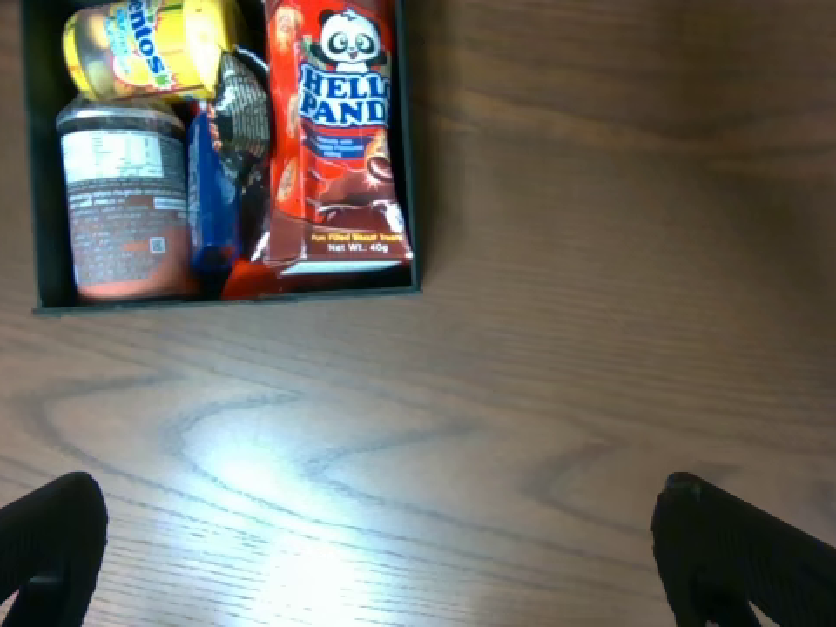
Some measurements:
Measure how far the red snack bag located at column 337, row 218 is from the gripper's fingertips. 18.1 cm
